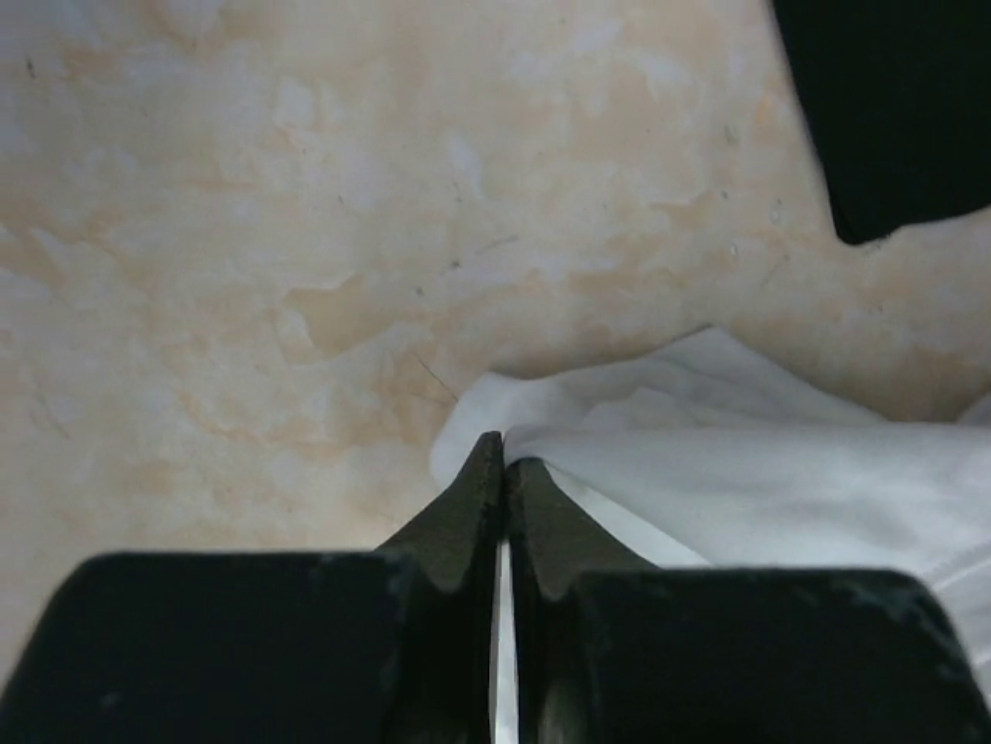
hand lateral shift for the black garment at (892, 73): 0.157 m to the right
